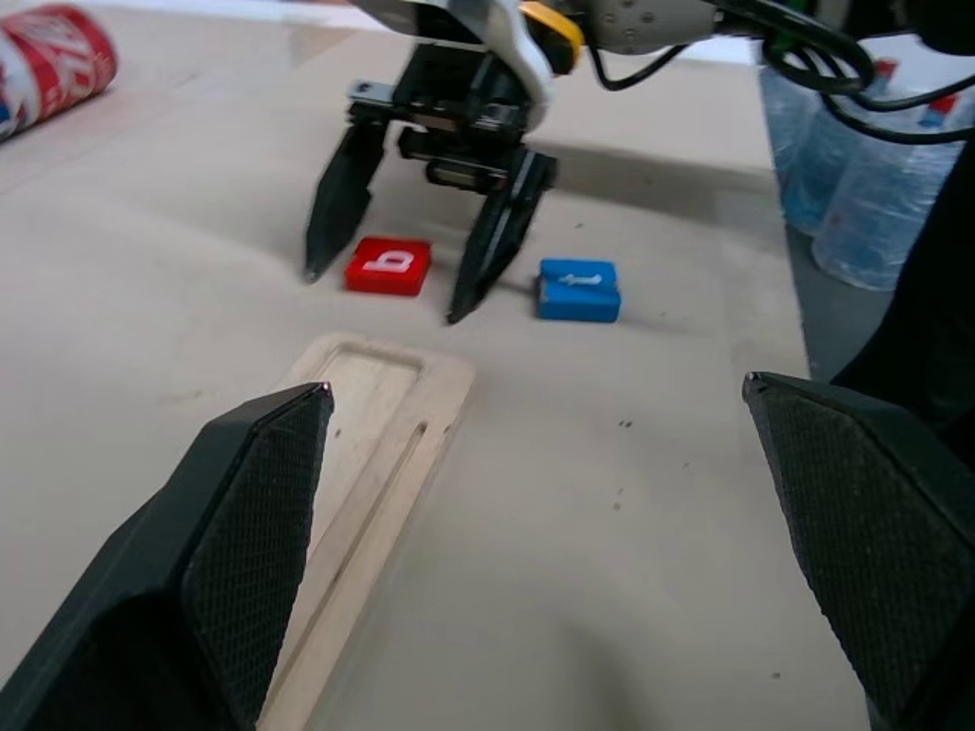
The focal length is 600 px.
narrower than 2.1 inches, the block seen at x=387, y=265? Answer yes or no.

yes

